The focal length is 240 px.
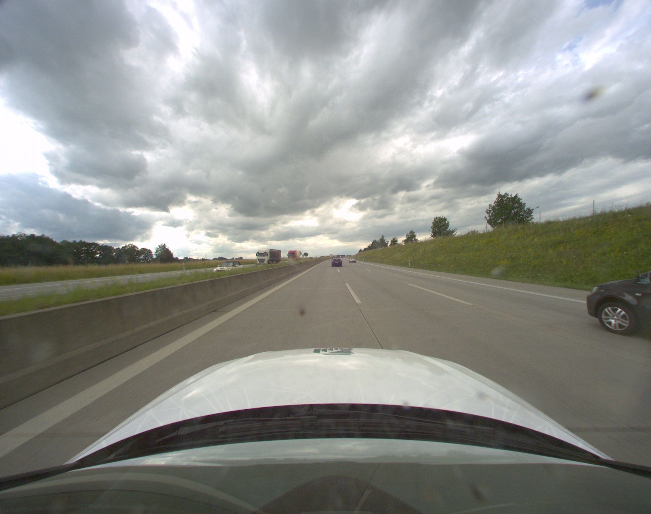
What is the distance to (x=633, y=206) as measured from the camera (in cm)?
1910

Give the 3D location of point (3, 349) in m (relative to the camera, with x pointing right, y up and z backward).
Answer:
(-3.52, -1.00, -2.63)

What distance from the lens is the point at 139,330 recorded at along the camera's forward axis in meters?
4.40

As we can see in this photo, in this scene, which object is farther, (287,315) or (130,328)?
(287,315)

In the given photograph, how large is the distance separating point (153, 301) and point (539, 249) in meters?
27.2

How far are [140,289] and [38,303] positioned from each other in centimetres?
176

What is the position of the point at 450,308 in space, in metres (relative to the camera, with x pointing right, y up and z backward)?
(3.53, -1.52, -7.13)

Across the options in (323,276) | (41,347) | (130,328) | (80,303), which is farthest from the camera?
(323,276)

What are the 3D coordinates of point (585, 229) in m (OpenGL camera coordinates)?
(21.08, 2.11, -20.09)

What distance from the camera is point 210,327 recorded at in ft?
17.6

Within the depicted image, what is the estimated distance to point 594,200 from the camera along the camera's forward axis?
21.9 metres

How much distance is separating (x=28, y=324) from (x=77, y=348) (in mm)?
651

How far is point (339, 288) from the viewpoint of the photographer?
39.1 feet

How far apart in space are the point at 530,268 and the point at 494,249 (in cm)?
907

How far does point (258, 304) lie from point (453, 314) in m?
5.85

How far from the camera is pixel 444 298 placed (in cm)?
875

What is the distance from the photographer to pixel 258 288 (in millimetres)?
11588

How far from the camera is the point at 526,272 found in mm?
18272

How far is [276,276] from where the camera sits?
16.0 metres

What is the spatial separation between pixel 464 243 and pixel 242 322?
38600 millimetres

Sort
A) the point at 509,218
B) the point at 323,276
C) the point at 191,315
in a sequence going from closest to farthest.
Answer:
the point at 191,315 → the point at 323,276 → the point at 509,218

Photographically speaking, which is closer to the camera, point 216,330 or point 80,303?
point 80,303
